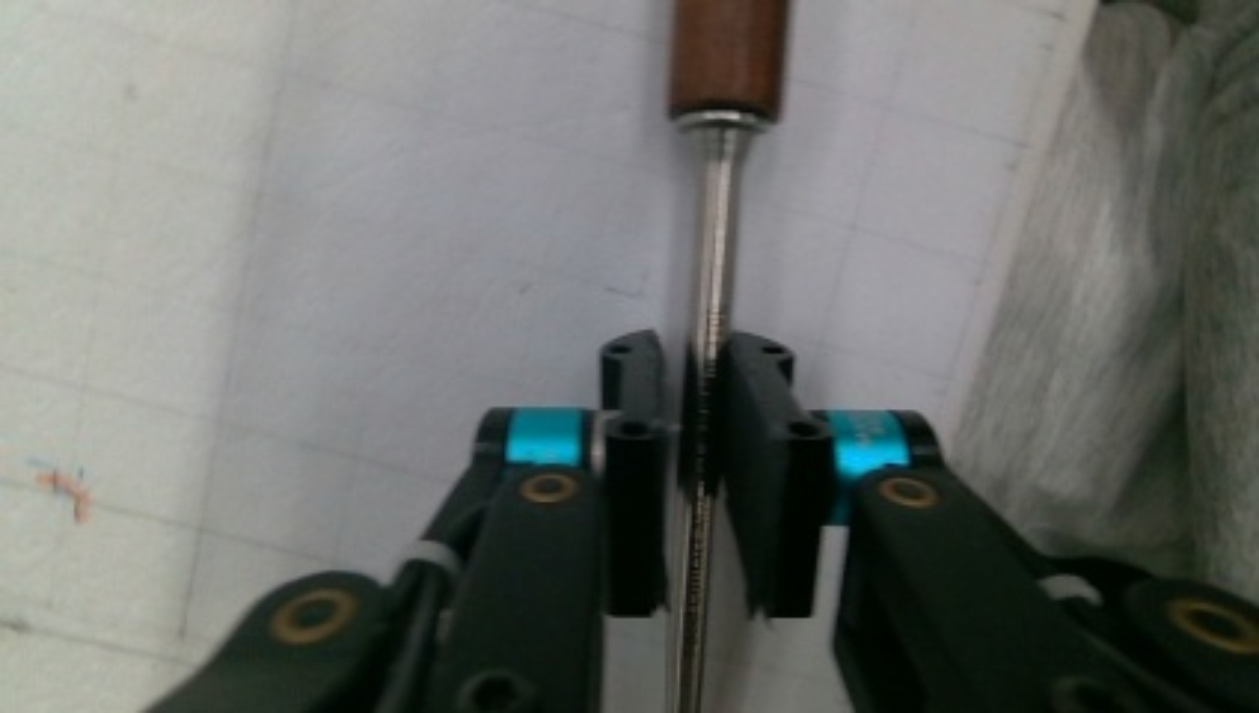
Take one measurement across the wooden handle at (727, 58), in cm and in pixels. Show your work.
Physical span ≈ 1.5 cm
Opposite edges: (676, 57), (783, 61)
Apparent span = √((783 − 676)² + (61 − 57)²) = 107 px
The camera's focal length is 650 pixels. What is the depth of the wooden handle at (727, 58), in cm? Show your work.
Depth = focal length × physical span ÷ apparent span = 650 × 1.5 ÷ 107 = 9.1 cm
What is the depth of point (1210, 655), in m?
0.051
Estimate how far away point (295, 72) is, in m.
0.102
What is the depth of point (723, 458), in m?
0.089
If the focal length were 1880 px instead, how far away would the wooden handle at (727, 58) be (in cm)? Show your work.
Depth = focal length × physical span ÷ apparent span = 1880 × 1.5 ÷ 107 = 26.4 cm
